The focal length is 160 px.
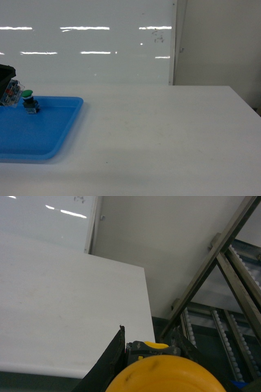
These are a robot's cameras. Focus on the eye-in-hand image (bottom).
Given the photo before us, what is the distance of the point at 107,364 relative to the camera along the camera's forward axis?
6.9cm

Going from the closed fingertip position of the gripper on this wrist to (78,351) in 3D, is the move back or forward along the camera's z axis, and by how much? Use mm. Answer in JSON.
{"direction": "forward", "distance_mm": 253}

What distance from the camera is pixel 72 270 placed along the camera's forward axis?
1.839 feet

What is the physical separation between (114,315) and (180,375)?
0.401 meters

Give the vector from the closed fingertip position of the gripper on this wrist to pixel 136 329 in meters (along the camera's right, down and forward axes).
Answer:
(-0.002, 0.060, 0.347)

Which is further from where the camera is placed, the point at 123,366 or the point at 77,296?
the point at 77,296

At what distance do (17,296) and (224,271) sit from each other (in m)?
0.832

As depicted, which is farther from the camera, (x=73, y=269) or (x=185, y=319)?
(x=185, y=319)

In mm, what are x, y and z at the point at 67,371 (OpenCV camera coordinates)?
(-130, 142, 320)

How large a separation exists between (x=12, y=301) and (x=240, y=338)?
1301 millimetres

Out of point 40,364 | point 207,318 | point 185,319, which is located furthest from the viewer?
point 207,318

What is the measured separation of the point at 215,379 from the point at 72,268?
1.898 feet

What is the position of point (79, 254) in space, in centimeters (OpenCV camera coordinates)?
(-21.5, -17.5, 64.7)

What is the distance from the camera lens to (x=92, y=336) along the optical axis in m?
0.391

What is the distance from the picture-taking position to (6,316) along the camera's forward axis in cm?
36.7

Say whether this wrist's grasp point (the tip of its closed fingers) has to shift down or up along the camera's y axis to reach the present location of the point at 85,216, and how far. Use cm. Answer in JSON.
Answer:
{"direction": "up", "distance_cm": 34.1}

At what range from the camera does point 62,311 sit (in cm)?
42.1

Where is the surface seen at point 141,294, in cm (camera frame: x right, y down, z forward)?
(2.8, -1.3, 57.0)

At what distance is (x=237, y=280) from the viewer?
2.344 feet

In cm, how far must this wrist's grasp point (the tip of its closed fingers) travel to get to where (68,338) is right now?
31.8

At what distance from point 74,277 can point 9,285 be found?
172 millimetres

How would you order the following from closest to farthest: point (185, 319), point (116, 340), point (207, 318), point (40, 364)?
point (116, 340)
point (40, 364)
point (185, 319)
point (207, 318)

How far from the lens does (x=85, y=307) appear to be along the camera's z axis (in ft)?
1.488

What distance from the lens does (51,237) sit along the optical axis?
647 millimetres

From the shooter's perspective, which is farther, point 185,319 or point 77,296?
point 185,319

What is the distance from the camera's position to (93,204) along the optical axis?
0.619m
